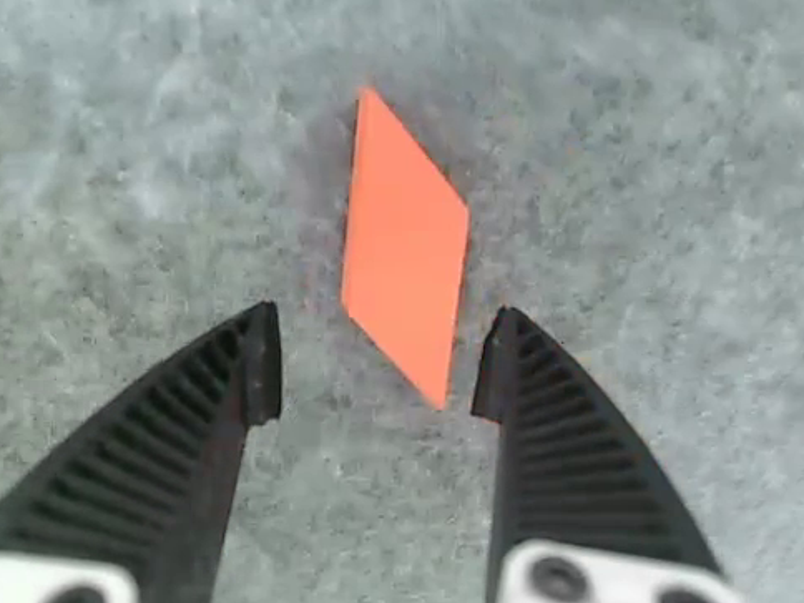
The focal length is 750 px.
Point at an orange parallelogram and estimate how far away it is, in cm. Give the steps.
Location: (406, 250)
Edges: (345, 243), (467, 254)
Span in the image = √((467 − 345)² + (254 − 243)²) = 122 px
Actual span ≈ 2.8 cm
Depth = focal length × actual span ÷ span in the image = 750 × 2.8 ÷ 122 = 17.2 cm
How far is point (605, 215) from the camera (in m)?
0.181
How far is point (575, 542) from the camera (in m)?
0.081
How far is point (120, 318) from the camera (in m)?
0.169
